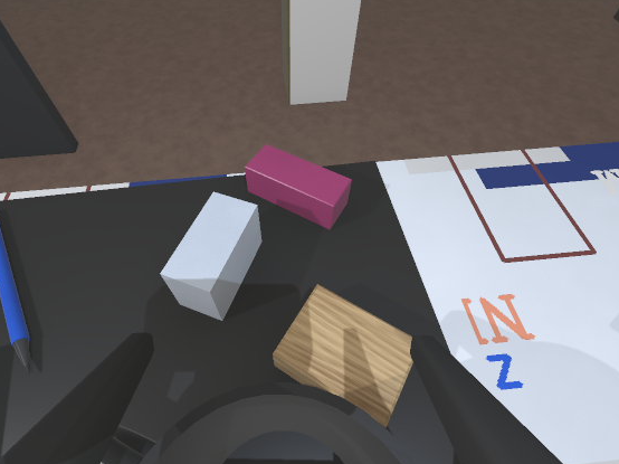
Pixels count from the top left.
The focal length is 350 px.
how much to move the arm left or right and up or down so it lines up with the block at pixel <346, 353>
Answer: Translate 1.2 inches to the right and 2.0 inches down.
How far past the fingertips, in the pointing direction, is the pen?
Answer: 4.1 inches ahead.
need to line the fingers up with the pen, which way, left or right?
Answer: Hmm, left.
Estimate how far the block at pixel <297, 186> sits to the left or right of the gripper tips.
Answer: Should be 0.4 inches to the right.
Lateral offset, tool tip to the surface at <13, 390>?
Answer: 5.6 inches to the left to line up with the surface at <13, 390>.
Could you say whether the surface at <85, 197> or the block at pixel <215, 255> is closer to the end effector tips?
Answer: It's the block at pixel <215, 255> that's closer.
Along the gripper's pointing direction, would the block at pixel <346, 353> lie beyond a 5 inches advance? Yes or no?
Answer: no
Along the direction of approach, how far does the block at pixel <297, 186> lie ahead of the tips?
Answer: Around 5.6 inches forward.
